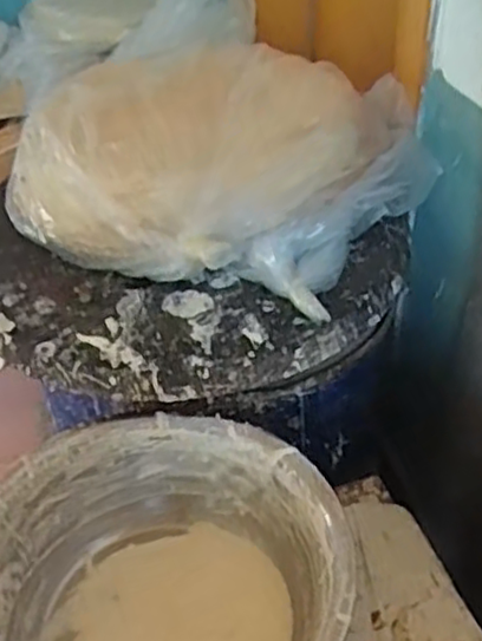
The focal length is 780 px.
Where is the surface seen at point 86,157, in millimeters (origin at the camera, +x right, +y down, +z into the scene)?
(-203, -213, 1050)

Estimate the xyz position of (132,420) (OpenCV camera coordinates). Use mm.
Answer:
(-132, 124, 952)

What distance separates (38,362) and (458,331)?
1.954ft

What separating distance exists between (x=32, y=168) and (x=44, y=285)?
0.569 feet

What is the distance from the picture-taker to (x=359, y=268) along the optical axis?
1008 millimetres

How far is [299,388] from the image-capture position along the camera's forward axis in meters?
1.010

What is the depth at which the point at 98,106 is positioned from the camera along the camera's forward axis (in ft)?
3.398

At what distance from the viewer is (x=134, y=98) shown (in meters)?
1.063

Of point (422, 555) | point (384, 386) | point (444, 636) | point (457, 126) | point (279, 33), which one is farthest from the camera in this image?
point (279, 33)

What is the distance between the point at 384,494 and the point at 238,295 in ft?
1.099

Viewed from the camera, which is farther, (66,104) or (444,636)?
(66,104)

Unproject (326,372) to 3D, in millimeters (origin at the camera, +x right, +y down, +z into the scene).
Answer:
(115, 70, 1035)

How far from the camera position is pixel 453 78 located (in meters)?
1.036

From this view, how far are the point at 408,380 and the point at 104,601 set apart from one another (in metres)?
0.607

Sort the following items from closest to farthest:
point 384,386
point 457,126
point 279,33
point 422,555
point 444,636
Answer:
point 444,636 → point 422,555 → point 457,126 → point 384,386 → point 279,33

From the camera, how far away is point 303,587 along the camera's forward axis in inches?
34.41

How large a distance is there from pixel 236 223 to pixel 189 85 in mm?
308

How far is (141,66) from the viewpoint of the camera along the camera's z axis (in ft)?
3.936

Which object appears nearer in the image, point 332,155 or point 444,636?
point 444,636

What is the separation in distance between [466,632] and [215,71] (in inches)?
33.50

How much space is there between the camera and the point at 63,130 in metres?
1.052

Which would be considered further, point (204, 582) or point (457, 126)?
point (457, 126)

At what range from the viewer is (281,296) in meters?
0.969
